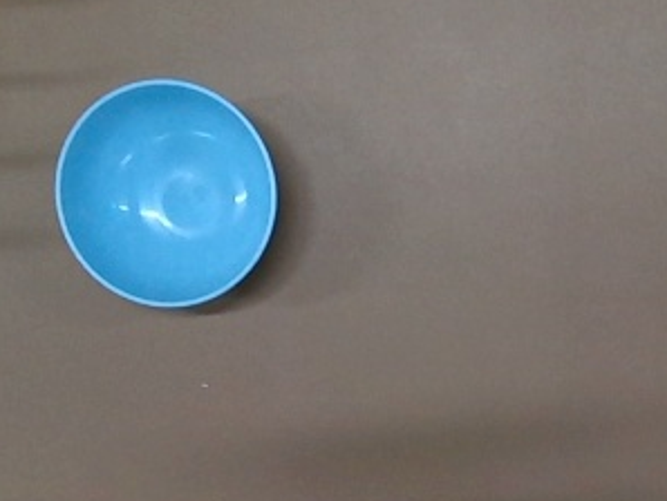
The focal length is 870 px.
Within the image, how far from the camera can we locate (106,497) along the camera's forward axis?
60.3 cm

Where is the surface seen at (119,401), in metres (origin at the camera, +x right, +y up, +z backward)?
(-0.144, -0.104, -0.600)

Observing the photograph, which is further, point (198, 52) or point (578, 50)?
point (198, 52)

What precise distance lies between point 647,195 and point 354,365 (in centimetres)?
21.9

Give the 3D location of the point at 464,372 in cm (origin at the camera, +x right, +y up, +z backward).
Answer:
(8.6, -8.0, -56.2)

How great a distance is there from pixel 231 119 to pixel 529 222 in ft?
0.64

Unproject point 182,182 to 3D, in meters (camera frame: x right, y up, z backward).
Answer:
(-0.095, 0.042, -0.575)

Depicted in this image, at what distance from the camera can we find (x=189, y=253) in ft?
1.89

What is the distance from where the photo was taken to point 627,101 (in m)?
0.54

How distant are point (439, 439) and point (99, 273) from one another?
0.24 meters

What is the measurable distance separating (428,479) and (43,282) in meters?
0.29

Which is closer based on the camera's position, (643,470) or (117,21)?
(643,470)

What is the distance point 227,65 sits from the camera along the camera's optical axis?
0.58m

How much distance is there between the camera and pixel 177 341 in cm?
59.3

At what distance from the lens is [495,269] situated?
0.56 m

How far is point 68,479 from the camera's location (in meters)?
0.61

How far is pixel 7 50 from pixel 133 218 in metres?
0.14

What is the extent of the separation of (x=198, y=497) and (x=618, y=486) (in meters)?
0.28

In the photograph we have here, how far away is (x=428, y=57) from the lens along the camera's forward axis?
56.2cm

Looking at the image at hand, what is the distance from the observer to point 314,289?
577 millimetres
